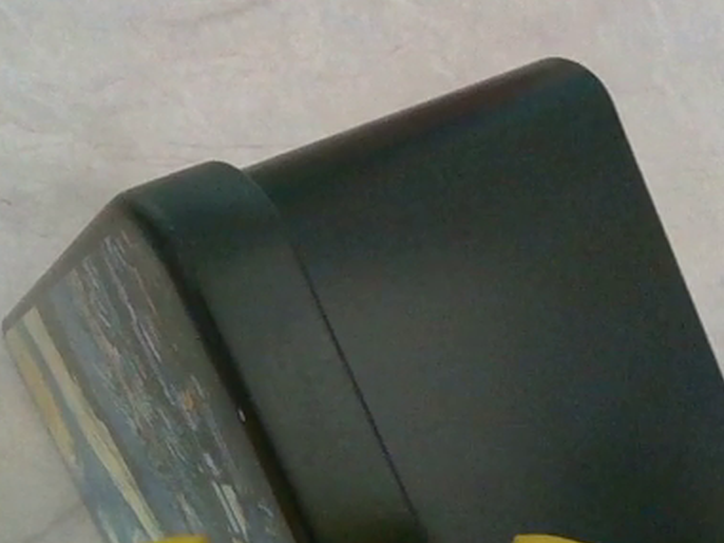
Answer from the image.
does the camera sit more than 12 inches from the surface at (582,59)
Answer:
yep
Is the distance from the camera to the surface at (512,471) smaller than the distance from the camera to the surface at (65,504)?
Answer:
yep
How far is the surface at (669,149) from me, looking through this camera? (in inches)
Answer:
15.9 inches
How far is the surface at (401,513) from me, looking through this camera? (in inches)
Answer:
3.8 inches
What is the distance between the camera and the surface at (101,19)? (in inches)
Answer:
10.5 inches
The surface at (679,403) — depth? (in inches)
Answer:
5.0 inches
